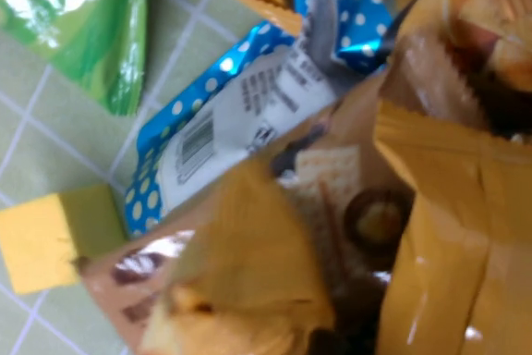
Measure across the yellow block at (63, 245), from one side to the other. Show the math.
Real span ~ 3.5 cm
Edge pixels: (48, 195), (75, 281)
Span in pixels = sqrt((75 - 48)**2 + (281 - 195)**2) = 90 px
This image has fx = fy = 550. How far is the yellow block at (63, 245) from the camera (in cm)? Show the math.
Depth = focal length * real span / span in pixels = 550 * 3.5 / 90 = 21.4 cm
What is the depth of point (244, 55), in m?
0.215
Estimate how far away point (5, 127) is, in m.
0.258
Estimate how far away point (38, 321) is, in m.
0.272
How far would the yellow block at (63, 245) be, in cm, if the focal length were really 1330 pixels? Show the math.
Depth = focal length * real span / span in pixels = 1330 * 3.5 / 90 = 51.7 cm
